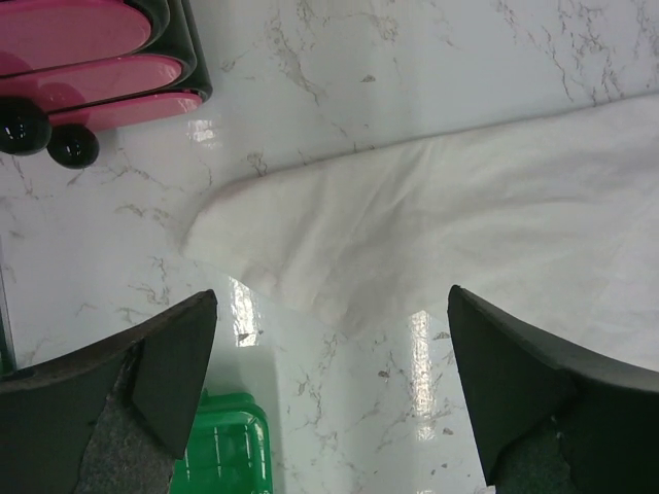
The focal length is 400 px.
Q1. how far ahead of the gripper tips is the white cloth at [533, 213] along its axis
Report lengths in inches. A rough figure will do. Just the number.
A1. 7

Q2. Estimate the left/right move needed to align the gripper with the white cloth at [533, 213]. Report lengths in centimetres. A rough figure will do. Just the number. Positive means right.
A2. 18

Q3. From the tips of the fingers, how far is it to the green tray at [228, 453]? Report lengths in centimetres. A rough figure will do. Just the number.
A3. 26

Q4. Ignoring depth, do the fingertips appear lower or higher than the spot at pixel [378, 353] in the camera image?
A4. higher

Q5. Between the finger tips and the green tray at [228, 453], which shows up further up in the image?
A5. the finger tips

